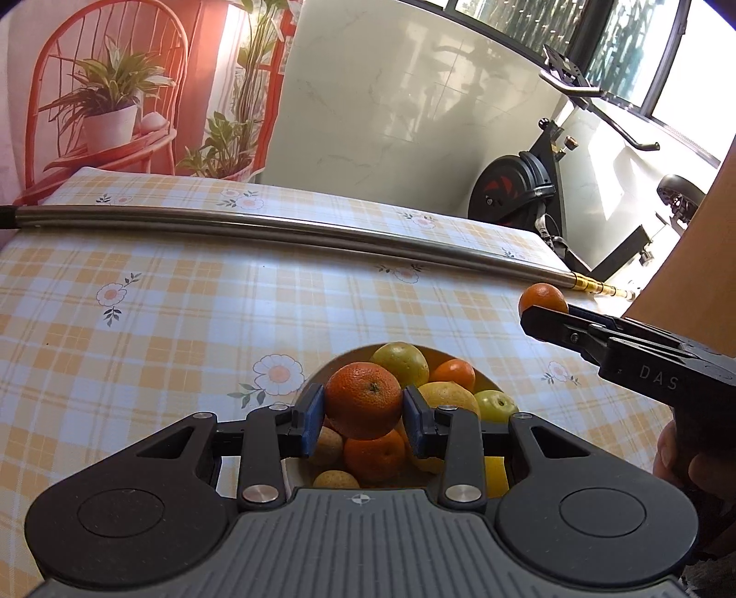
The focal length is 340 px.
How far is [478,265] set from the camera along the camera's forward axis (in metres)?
0.449

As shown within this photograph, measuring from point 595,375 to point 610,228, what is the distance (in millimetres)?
1035

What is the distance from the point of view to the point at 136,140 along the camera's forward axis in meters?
0.567

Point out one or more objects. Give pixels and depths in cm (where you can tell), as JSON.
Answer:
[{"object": "bowl", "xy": [322, 375]}, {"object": "long metal pole", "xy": [285, 232], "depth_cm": 36.9}, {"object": "orange", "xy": [363, 399], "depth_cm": 12.5}, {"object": "checked tablecloth", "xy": [161, 322], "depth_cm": 25.6}]

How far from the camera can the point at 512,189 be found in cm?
123.1

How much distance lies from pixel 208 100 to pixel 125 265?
2.293ft

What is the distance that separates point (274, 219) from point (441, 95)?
1300 millimetres

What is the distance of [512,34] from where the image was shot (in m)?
1.144

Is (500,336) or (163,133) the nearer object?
(500,336)

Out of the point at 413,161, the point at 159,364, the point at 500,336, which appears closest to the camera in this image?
the point at 159,364

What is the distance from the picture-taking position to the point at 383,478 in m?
0.196

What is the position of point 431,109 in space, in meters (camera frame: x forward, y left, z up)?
(1.295, -0.305, 0.880)

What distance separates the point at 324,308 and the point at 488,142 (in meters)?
1.516

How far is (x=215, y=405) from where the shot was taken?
0.729ft

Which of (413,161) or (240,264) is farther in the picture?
(413,161)

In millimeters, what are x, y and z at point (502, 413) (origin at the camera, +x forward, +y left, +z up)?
(232, -105, -75)

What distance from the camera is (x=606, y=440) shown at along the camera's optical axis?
294mm

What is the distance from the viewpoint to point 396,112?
50.52 inches
